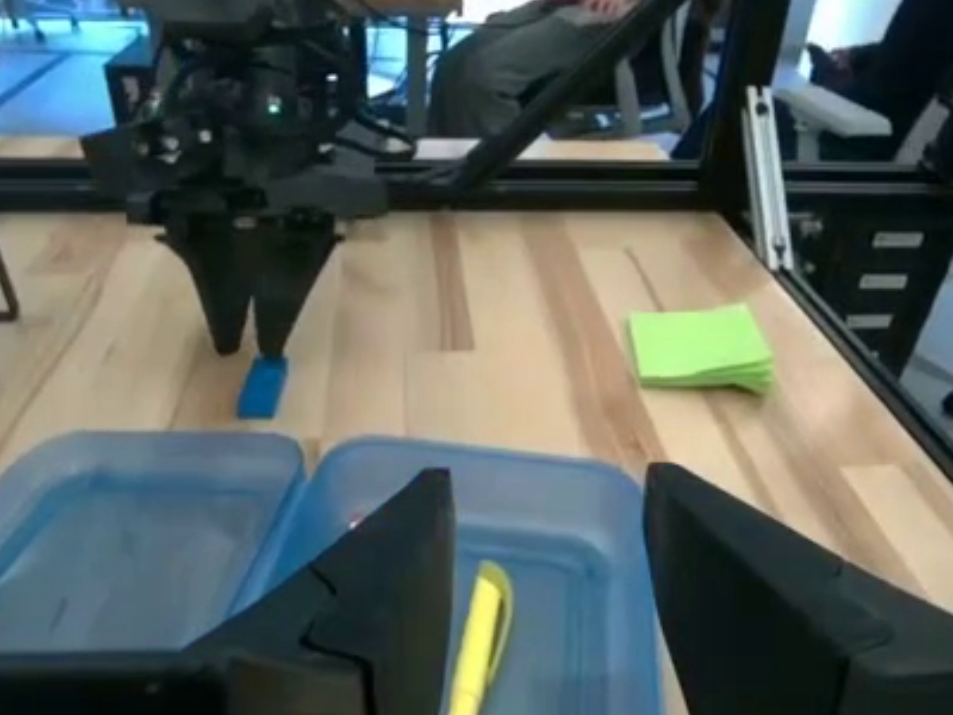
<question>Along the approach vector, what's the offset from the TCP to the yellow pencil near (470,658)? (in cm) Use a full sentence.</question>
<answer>The forward distance from the fingertips along the tool axis to the yellow pencil near (470,658) is 13.5 centimetres.</answer>
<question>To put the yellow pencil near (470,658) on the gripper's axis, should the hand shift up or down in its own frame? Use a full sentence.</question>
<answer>For pointing at the yellow pencil near (470,658), the required vertical shift in the gripper frame is down.</answer>
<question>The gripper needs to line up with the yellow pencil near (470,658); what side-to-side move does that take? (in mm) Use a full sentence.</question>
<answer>Laterally, the yellow pencil near (470,658) lies away from the gripper tips by 13 millimetres to the left.</answer>
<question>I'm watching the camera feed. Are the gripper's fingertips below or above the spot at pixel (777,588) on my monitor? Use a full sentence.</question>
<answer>The gripper's fingertips appear above the spot at pixel (777,588) in the image.</answer>
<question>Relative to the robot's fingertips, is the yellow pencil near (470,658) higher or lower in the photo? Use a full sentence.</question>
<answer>The yellow pencil near (470,658) is lower in the photo.</answer>
